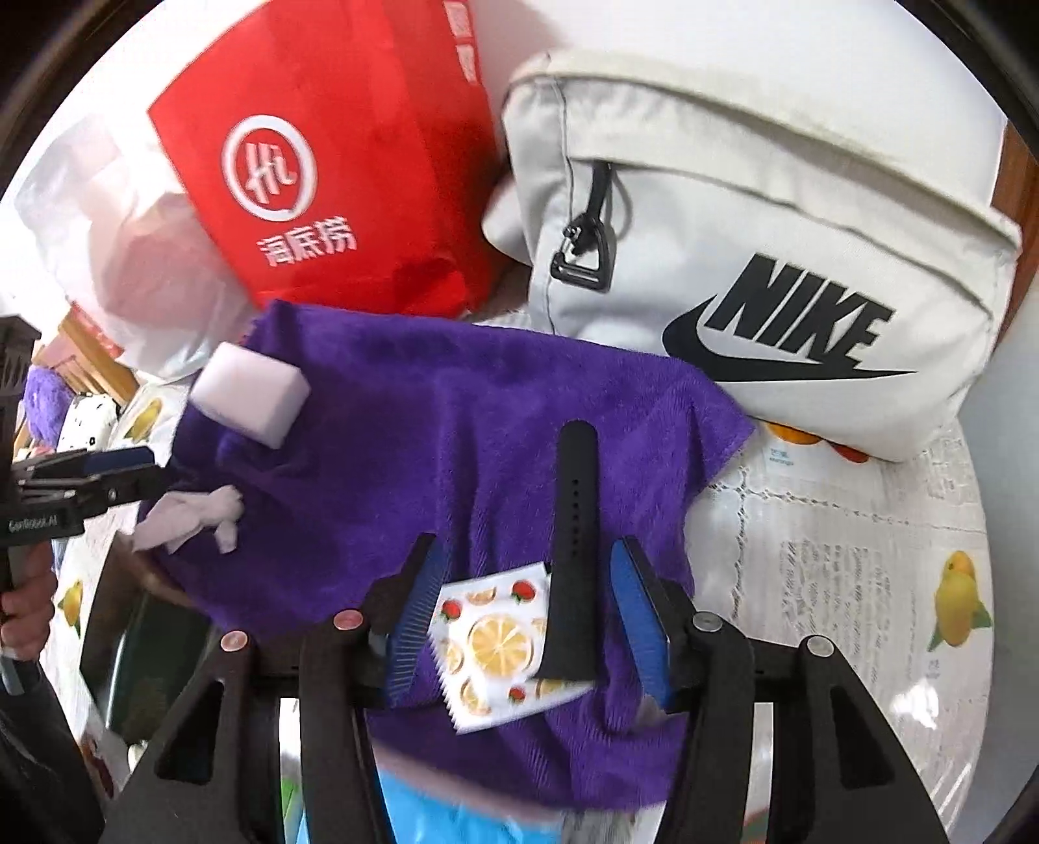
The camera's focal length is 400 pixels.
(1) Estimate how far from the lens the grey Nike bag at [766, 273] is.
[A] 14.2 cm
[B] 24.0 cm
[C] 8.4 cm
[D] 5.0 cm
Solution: A
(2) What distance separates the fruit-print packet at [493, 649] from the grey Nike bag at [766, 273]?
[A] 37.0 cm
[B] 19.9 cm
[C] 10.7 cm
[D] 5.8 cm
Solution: B
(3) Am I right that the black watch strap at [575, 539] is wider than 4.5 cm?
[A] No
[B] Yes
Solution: A
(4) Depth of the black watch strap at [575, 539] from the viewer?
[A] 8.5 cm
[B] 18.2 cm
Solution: B
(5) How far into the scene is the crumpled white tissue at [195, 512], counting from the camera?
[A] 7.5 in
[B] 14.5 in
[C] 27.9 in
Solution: A
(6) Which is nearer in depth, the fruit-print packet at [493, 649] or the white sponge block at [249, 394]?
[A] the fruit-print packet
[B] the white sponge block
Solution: A
